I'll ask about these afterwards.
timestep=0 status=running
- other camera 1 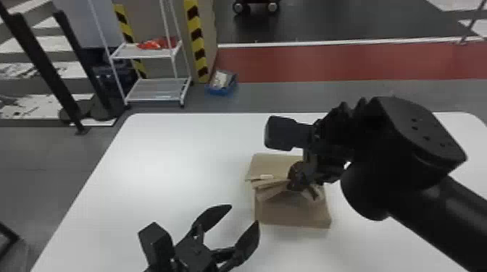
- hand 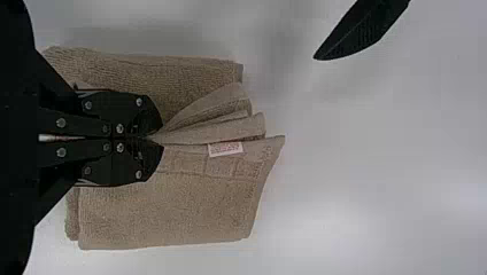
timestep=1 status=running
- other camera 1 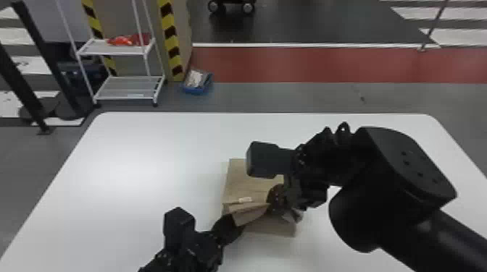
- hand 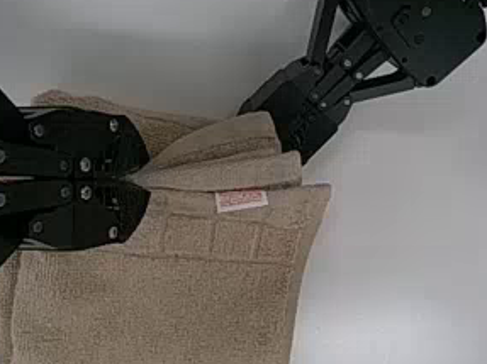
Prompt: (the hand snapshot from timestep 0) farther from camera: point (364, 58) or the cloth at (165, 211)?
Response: Point (364, 58).

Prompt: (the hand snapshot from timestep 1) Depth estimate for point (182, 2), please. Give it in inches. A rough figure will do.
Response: Around 10 inches.

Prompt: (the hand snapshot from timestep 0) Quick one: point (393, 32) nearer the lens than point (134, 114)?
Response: No.

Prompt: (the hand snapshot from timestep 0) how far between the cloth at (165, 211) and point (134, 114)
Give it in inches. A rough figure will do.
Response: Around 5 inches.

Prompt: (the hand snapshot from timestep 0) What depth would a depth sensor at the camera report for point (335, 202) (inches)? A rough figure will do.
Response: Around 14 inches.

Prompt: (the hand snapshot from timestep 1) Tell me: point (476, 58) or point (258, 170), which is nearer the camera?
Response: Point (258, 170).

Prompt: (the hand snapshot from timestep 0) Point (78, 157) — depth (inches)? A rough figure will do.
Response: Around 5 inches.

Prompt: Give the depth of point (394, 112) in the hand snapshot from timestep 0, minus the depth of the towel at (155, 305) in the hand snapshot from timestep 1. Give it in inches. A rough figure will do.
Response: 4 inches.

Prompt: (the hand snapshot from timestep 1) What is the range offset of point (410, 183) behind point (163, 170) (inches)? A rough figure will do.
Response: Around 3 inches.

